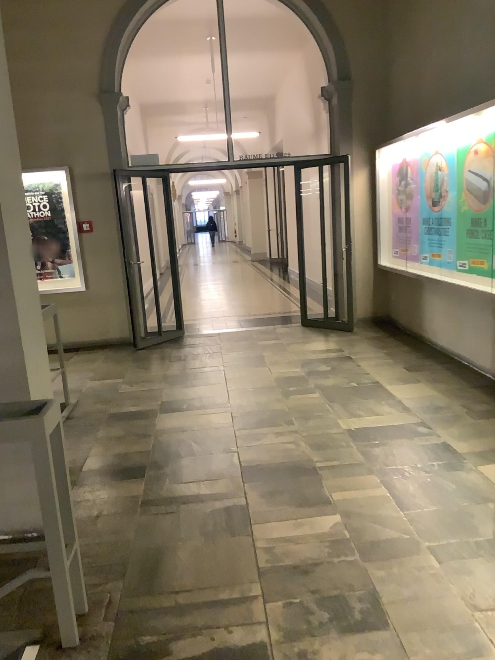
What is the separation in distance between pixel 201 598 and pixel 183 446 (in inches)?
60.2

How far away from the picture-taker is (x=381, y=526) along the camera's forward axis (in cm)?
263

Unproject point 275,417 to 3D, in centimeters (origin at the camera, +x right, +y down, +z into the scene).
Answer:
(22, 71, 411)

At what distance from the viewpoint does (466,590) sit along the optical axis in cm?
216

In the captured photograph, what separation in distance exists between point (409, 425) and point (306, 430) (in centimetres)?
71

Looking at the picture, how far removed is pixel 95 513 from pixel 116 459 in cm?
67

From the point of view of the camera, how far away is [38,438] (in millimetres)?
2018

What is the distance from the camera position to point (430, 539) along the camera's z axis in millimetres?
2502

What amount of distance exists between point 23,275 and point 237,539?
1618 mm

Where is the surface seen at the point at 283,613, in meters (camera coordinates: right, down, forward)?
(0.14, 1.11, 2.11)

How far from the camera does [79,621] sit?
2129 mm

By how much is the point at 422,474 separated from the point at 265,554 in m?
1.12

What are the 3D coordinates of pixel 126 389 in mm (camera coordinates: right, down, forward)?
(-1080, 599, 4957)

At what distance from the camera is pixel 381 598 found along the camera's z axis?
7.05ft

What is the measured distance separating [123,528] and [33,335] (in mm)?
1060

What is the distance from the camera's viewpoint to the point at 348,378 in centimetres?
492

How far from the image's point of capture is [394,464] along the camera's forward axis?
3.26 metres

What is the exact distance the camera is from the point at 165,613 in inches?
84.8
